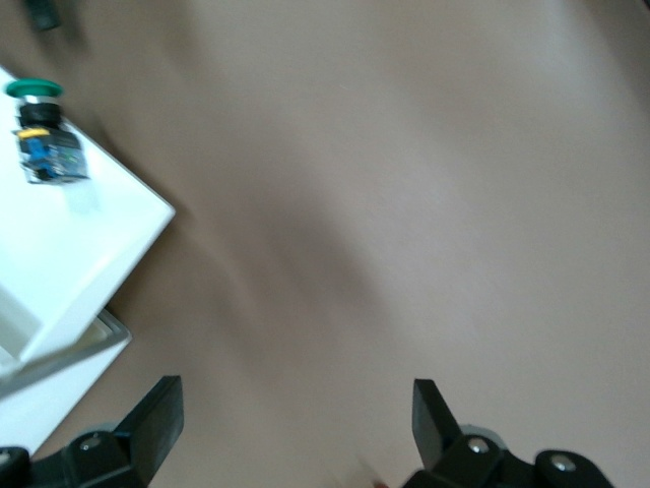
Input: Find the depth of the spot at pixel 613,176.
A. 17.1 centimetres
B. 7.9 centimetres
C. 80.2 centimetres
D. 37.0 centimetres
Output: D
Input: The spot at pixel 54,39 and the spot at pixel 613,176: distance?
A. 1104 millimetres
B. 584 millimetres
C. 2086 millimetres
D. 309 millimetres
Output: B
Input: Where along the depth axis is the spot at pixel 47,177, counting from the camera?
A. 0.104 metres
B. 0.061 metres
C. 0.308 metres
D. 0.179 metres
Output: C
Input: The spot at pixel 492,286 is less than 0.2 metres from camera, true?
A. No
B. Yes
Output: A
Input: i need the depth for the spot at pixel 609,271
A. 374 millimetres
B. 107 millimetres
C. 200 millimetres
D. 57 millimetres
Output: A
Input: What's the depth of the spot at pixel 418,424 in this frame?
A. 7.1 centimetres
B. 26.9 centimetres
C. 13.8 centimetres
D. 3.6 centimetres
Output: C
